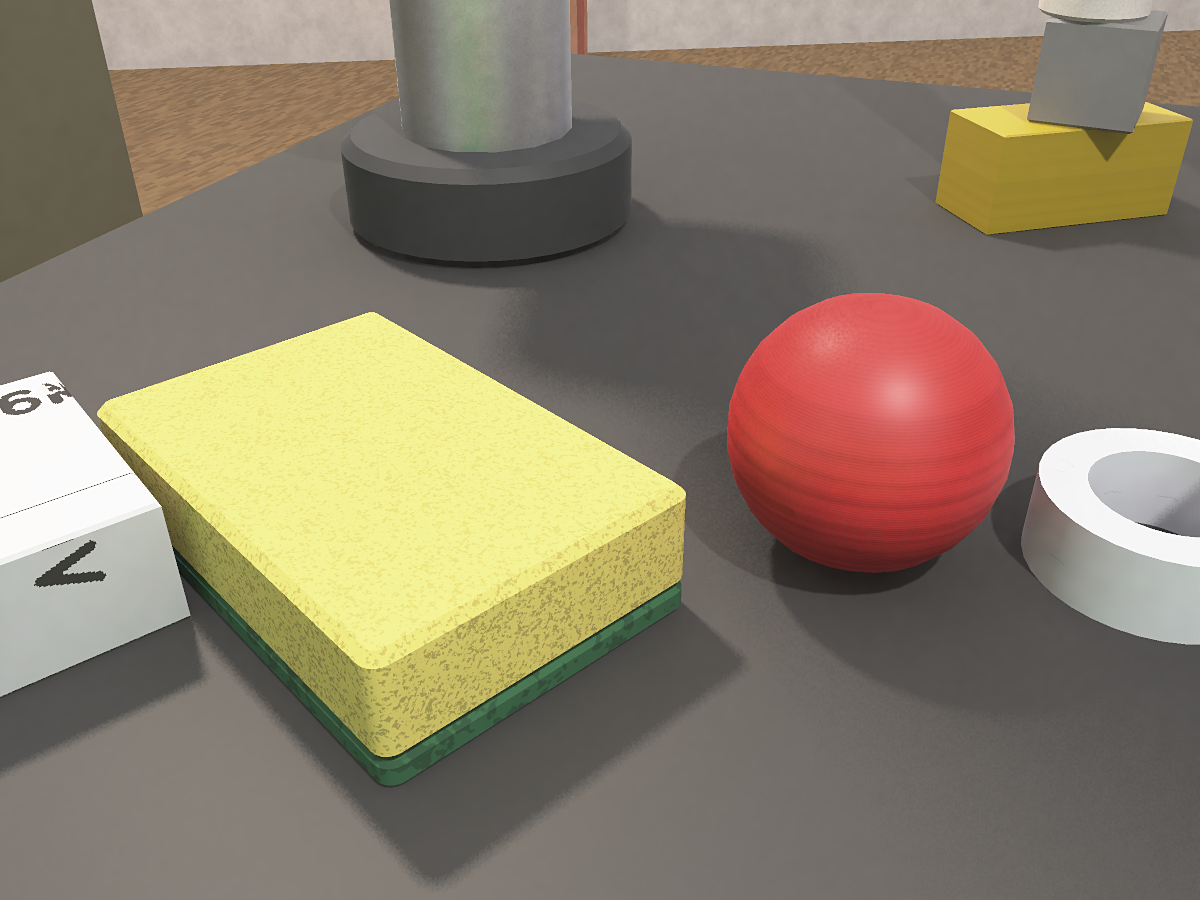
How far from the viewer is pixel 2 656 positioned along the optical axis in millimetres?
200

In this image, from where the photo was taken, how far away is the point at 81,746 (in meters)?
0.194

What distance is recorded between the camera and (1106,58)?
0.375m

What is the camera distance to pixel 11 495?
21.0 centimetres

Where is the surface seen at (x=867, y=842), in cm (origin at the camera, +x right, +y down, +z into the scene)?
(4.3, 6.4, 17.6)

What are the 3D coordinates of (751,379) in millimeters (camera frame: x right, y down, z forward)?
(31, -14, 219)

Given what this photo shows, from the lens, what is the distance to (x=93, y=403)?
0.299 meters

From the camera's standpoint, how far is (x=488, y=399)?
239mm

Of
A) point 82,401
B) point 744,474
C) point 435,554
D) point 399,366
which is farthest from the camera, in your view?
point 82,401

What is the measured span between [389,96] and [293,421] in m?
3.006

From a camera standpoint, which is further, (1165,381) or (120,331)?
(120,331)

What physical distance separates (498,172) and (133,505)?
0.193 metres

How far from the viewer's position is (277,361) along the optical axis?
0.838ft

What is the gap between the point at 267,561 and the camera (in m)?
0.192

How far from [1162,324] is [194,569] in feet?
0.951

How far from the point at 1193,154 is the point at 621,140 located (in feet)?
0.901

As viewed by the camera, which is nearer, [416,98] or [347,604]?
[347,604]
